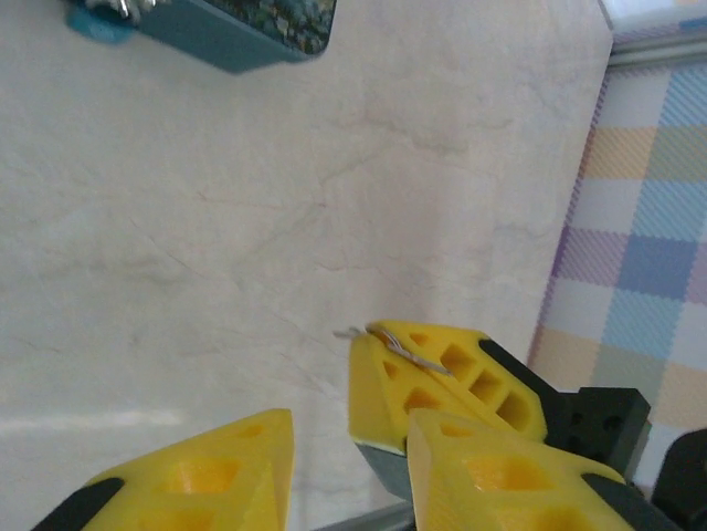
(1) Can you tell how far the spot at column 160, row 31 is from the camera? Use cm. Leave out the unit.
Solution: 21.5
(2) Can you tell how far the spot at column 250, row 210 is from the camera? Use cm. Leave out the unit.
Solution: 29.0
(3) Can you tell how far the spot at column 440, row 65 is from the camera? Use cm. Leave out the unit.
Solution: 39.9
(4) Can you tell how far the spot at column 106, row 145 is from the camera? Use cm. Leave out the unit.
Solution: 22.4
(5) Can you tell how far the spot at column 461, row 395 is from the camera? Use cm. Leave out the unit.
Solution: 13.6
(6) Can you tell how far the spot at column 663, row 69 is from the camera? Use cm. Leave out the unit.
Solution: 68.8
